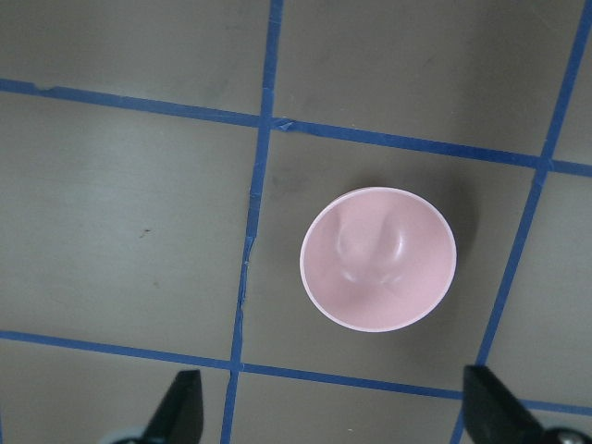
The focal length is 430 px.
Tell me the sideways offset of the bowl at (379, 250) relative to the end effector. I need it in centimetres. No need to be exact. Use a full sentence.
The TCP must translate sideways to align with the bowl at (379, 250), by 6 centimetres right.
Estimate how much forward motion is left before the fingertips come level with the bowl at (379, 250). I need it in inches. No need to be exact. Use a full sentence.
Measured along the approach axis, the fingertips are short of the bowl at (379, 250) by 9 inches.
